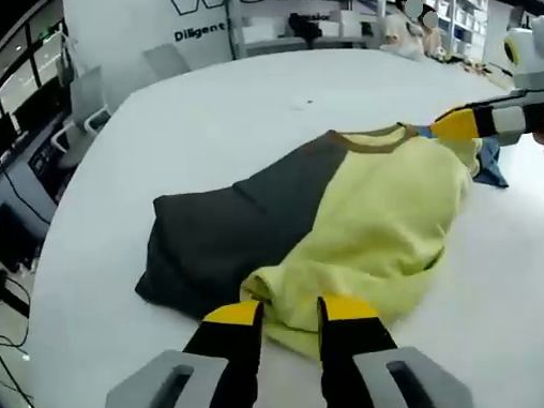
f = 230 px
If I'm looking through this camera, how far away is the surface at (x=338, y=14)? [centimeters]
Its depth is about 164.7 centimeters.
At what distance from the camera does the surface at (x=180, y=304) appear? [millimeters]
I'd estimate 136 millimeters.
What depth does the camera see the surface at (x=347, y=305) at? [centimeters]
The depth is 9.6 centimeters.
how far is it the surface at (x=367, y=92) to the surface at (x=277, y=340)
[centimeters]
Straight line: 45.8 centimeters.
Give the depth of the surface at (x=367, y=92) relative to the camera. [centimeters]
Roughly 39.7 centimeters.
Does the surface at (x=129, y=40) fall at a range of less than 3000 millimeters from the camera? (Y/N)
Y
